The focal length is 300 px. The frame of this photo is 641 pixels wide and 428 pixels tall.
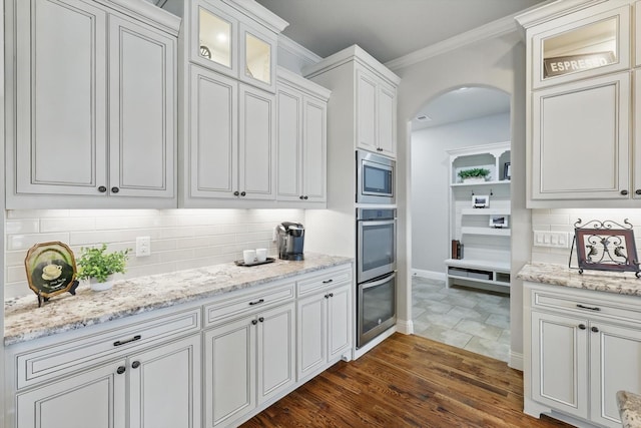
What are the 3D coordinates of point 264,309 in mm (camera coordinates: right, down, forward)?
(-367, 628, 1973)

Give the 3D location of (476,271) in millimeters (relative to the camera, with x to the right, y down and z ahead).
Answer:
(2561, 939, 4910)

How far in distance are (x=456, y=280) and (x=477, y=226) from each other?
103cm

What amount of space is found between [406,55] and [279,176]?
2.07 metres

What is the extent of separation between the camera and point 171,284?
181 cm

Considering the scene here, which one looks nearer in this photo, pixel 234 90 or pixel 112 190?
pixel 112 190

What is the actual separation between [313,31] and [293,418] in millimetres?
3204

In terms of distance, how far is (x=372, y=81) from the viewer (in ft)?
9.63

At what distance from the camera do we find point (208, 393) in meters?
1.68

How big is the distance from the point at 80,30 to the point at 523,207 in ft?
10.6

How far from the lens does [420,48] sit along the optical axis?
3135 mm

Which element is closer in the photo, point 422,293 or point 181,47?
point 181,47

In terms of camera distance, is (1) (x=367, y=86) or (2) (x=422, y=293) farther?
(2) (x=422, y=293)

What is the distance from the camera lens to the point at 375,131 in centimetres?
297

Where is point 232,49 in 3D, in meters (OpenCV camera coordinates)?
(-0.61, -1.14, 2.07)

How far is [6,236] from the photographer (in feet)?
4.94

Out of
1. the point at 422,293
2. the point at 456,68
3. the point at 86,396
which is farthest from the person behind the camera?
the point at 422,293

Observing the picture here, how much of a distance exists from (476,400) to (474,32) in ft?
10.3

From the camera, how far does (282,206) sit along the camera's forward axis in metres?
2.51

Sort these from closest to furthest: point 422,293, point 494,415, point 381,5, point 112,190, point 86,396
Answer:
1. point 86,396
2. point 112,190
3. point 494,415
4. point 381,5
5. point 422,293

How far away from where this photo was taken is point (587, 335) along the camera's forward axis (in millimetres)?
1799

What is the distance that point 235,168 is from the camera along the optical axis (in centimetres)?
212

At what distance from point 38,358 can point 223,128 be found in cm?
151
